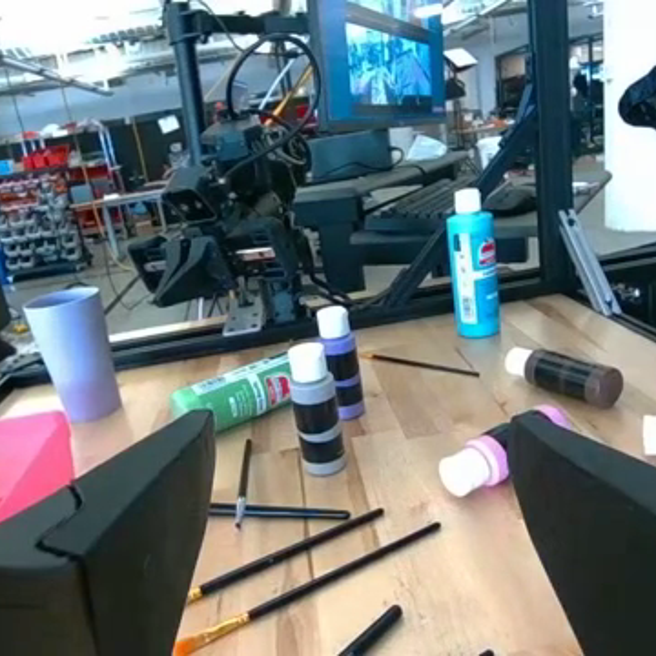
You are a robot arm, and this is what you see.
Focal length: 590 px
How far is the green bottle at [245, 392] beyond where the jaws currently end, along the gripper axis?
The remaining forward travel before the fingers are even with the green bottle at [245, 392] is 37.9 centimetres.
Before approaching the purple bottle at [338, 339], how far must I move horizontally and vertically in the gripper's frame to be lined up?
In the gripper frame, pointing the fingers straight at the purple bottle at [338, 339] calls for a shift of 1.2 centimetres to the right and 11.7 centimetres down.
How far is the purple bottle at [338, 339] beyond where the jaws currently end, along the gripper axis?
The remaining forward travel before the fingers are even with the purple bottle at [338, 339] is 36.3 centimetres.
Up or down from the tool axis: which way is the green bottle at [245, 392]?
In the end effector's frame, pointing straight at the green bottle at [245, 392] requires the gripper to move down.
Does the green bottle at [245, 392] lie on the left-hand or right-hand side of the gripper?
Relative to my fingers, the green bottle at [245, 392] is on my left.
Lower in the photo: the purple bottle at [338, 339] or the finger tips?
The finger tips are lower in the photo.
